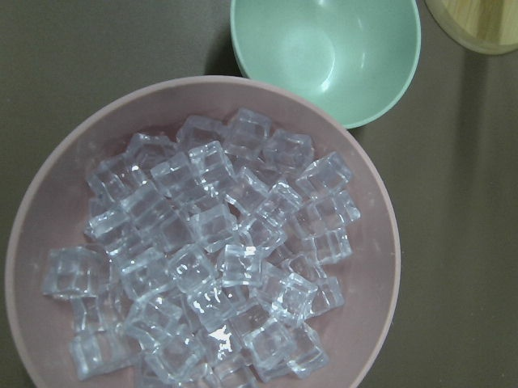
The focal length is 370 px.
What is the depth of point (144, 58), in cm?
27.1
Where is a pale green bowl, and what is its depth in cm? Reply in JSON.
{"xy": [346, 54], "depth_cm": 29.9}
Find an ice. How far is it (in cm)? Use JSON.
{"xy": [288, 151], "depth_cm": 23.1}
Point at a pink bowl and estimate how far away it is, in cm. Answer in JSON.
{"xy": [51, 217], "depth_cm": 19.1}
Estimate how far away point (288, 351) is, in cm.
22.9
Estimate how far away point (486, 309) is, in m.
0.348
